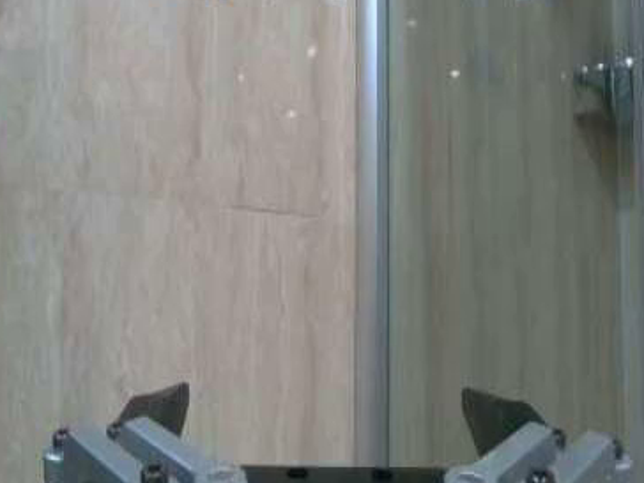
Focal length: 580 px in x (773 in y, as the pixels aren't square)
<question>please estimate depth for point column 18, row 243
No need to be exact. Don't use digits.</question>
<answer>Five hundred sixty-nine millimetres.</answer>
<question>Compute the norm of the vector from point column 443, row 292 to point column 176, row 4. No need to be exact. Don't use digits.</question>
<answer>Four hundred fifty-four millimetres.</answer>
<question>For this image, determine the depth of point column 510, row 283. No need to be exact. Don't use digits.</question>
<answer>Eight hundred thirty-nine millimetres.</answer>
<question>camera to point column 25, row 466 distance pls
No need to be exact. Don't use digits.</question>
<answer>Five hundred sixty-four millimetres.</answer>
<question>Compared with point column 52, row 124, is point column 176, row 4 closer to the camera? Reply YES or NO.</question>
<answer>NO.</answer>
<question>Determine the distance from point column 18, row 243 to point column 510, row 283. No need to be exact. Don't use digits.</question>
<answer>Six hundred thirty-seven millimetres.</answer>
<question>How far would I have to move to get from point column 52, row 124 to point column 25, row 466 in a straight line? No need to be exact. Don't use digits.</question>
<answer>Two hundred sixty-one millimetres.</answer>
